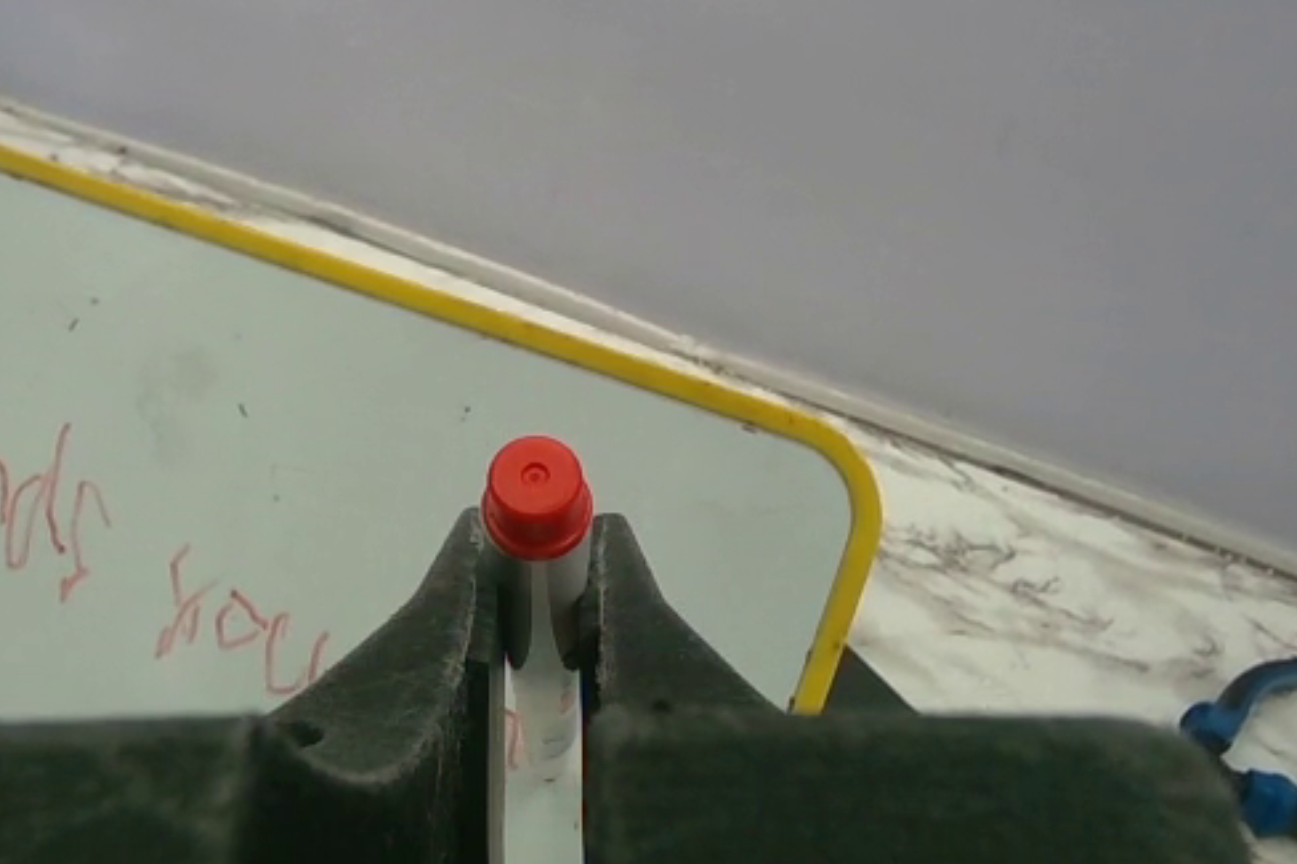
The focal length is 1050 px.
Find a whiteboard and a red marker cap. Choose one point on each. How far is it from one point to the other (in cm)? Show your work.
Whiteboard: at (123, 455), depth ≈ 22.7 cm
Red marker cap: at (535, 509), depth ≈ 11.0 cm
Difference in the image plane ≈ 9.8 cm
Depth difference = 22.7 - 11.0 = 11.7 cm
Total distance = sqrt(difference in the image plane^2 + depth difference^2) = sqrt(9.8^2 + 11.7^2) = 15.3 cm
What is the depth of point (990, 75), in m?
0.552
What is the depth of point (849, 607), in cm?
20.4
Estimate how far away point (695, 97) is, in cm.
60.7
